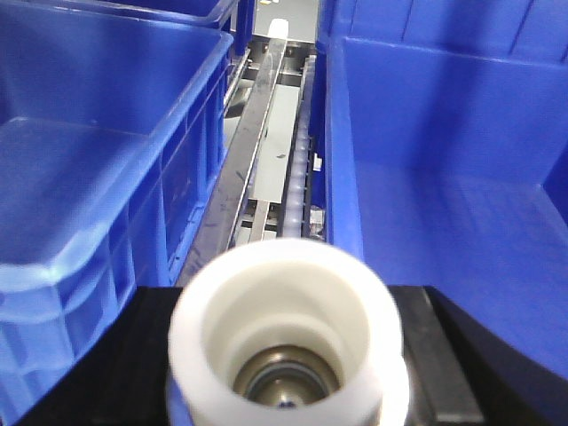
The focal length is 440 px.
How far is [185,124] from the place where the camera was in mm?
365

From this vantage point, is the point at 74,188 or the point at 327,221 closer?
the point at 327,221

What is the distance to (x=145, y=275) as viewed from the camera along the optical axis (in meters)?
0.321

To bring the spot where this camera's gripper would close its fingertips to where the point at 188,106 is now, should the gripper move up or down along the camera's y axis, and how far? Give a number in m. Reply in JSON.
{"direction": "up", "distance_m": 0.102}

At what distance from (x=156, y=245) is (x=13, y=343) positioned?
0.436 ft

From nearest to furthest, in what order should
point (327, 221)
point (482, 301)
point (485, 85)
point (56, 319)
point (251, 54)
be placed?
point (56, 319), point (327, 221), point (482, 301), point (485, 85), point (251, 54)

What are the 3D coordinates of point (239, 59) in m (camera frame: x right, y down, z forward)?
(-0.094, -0.289, 0.918)

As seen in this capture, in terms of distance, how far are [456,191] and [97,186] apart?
1.451 feet

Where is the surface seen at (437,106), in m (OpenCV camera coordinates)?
(0.190, -0.113, 0.549)

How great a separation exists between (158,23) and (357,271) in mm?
508

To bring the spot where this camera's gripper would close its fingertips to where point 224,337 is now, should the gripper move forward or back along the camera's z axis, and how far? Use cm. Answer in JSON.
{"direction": "back", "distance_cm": 2.3}

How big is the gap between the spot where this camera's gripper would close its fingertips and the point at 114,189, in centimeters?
15.3

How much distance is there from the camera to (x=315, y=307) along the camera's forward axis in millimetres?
102

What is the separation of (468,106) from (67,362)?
19.79 inches

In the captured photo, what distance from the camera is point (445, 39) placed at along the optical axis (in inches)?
20.05

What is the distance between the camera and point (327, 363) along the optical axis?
0.331 feet

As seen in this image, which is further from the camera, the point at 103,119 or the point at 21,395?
the point at 103,119

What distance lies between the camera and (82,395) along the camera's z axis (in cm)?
7.3

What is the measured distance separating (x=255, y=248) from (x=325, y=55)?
1.495 ft

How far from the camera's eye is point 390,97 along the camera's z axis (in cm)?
55.0

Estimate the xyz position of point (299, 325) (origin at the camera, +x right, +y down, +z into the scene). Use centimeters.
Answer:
(0.4, 3.0, 10.5)

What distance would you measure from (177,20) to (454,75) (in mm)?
335

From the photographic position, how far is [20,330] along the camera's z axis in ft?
0.678

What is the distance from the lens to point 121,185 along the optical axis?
0.796 ft

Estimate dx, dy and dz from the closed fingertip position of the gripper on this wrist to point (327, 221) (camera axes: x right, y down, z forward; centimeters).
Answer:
(2.6, -1.6, 14.6)

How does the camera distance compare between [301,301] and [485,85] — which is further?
[485,85]

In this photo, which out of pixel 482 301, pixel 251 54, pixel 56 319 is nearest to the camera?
pixel 56 319
